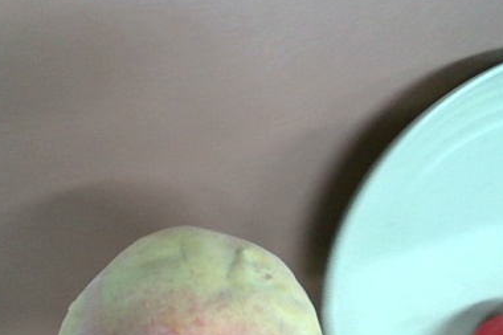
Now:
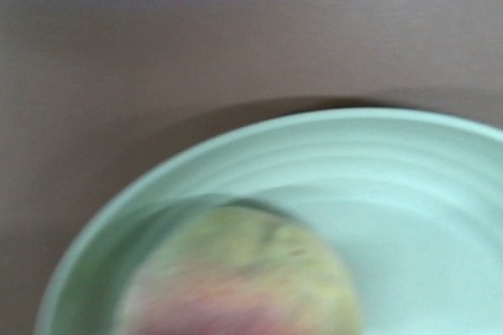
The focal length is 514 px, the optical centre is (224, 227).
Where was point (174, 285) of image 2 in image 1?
moved
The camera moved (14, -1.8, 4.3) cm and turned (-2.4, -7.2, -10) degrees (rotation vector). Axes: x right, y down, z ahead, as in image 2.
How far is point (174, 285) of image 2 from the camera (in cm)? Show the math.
In image 1: it moved, so can't triangulate
Depth ≈ 14.4 cm
